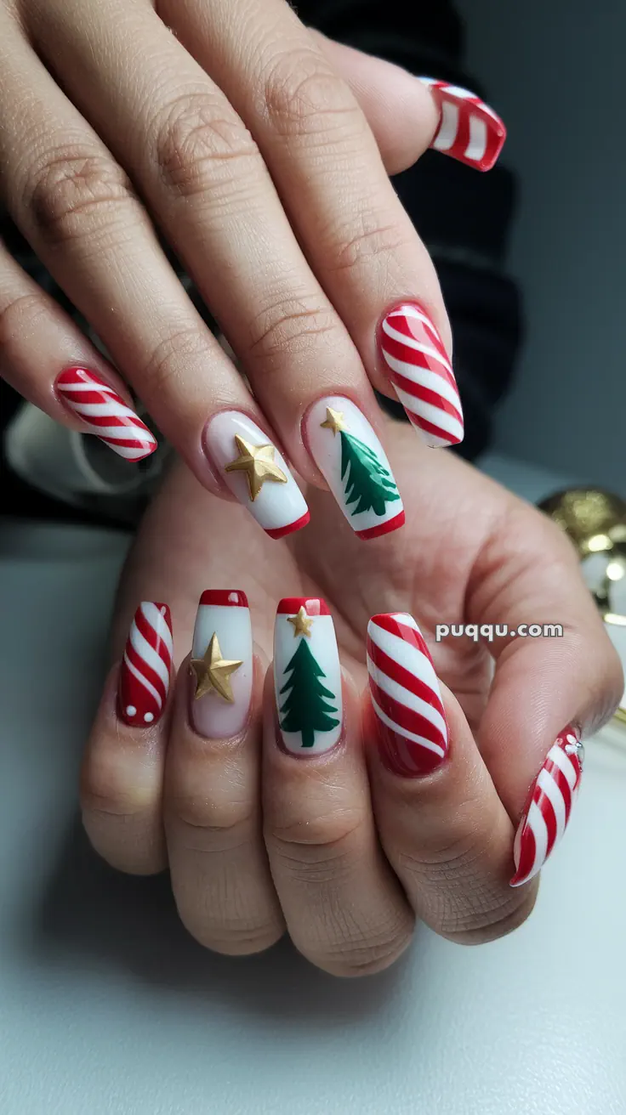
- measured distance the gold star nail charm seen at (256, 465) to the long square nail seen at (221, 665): 26mm
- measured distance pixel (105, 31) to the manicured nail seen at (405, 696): 102mm
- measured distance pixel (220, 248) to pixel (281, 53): 35mm
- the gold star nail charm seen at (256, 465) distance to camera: 169mm
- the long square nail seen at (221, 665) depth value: 169mm
